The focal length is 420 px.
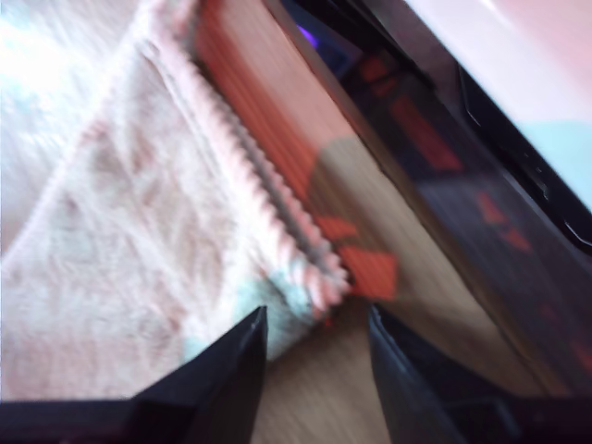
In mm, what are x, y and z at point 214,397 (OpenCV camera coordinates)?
(-18, 34, 83)

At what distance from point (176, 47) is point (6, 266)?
182mm

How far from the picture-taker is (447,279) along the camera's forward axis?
0.123 metres

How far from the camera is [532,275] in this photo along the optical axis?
11.6cm

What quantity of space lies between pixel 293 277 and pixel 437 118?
0.213 ft

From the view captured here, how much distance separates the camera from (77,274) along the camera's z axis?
20.5 centimetres

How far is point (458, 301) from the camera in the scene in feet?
0.401

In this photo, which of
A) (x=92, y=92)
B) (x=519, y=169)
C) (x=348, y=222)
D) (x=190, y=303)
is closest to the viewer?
(x=519, y=169)

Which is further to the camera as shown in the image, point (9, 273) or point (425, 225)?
point (9, 273)

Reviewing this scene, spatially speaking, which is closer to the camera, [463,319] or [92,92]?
[463,319]

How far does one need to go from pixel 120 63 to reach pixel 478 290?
0.531ft

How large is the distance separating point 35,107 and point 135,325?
14.5cm

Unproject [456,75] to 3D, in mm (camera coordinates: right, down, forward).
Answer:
(45, -44, 123)

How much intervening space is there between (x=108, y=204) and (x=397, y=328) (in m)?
0.141

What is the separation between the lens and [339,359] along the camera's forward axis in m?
0.145

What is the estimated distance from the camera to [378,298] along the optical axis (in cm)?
13.5

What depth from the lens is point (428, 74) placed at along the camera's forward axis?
12.7cm

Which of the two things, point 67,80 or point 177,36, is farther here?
point 67,80

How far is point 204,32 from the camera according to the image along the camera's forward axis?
0.545 ft

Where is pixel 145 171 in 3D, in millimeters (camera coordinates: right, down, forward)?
(-65, -23, 173)

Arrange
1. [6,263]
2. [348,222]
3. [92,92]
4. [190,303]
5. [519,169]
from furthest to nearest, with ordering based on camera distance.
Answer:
[6,263] > [92,92] > [190,303] > [348,222] > [519,169]

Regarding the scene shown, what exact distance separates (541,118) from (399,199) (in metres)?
0.043

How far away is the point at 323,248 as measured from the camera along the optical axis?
0.456 feet
